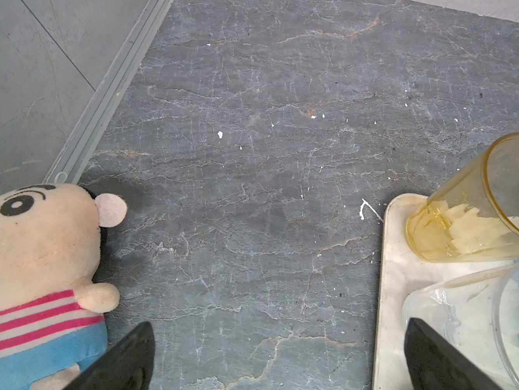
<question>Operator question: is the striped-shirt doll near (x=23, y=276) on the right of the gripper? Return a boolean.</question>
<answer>false</answer>
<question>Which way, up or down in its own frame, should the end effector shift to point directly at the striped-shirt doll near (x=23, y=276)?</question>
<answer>It's down in the gripper's frame.</answer>
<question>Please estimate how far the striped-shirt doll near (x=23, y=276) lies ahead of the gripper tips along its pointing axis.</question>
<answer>The striped-shirt doll near (x=23, y=276): 8.9 centimetres.</answer>
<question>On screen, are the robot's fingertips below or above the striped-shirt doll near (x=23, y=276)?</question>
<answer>In the photo, the robot's fingertips are below the striped-shirt doll near (x=23, y=276).</answer>
